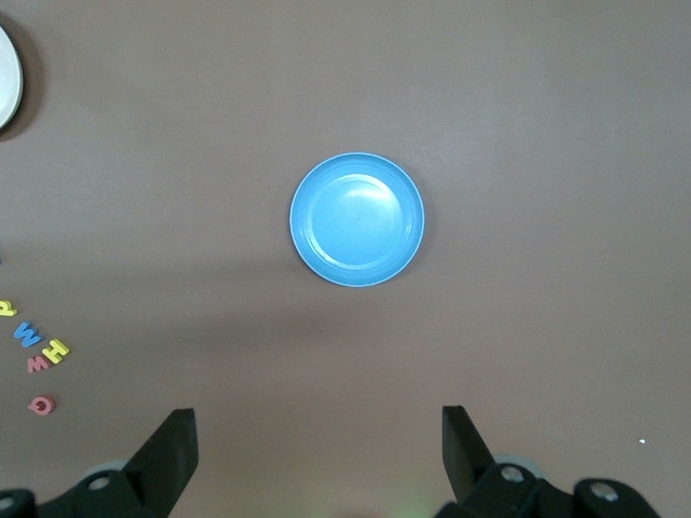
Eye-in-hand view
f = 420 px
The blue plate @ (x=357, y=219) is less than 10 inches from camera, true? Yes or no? No.
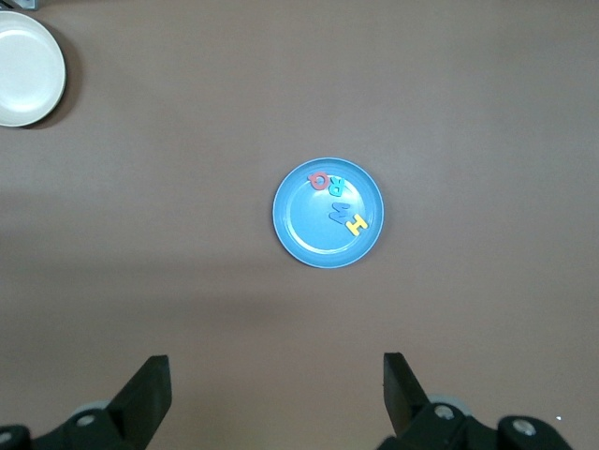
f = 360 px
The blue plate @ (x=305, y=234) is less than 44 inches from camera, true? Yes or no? Yes.
